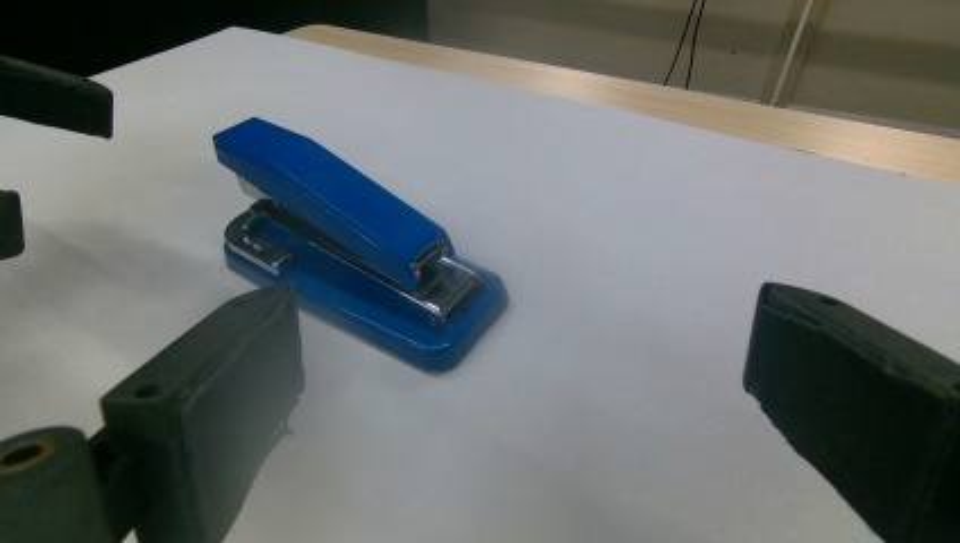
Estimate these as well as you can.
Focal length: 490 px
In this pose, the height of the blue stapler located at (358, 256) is 57 mm.
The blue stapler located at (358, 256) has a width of 60 mm.
